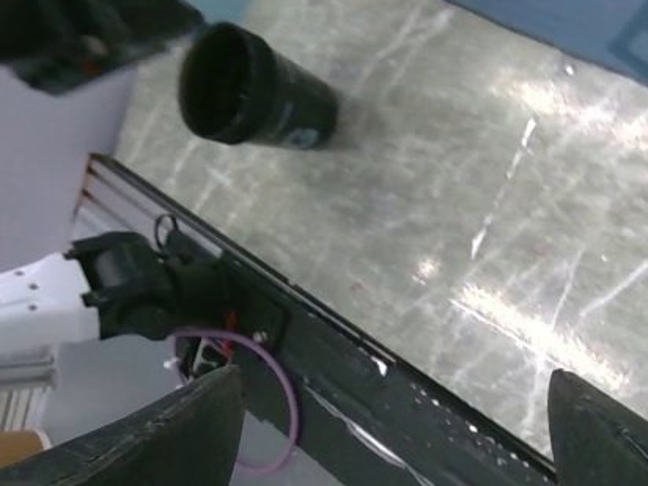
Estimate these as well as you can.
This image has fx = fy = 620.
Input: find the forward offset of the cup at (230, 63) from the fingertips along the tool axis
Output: 0.395m.
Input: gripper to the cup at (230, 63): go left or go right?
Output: Left.
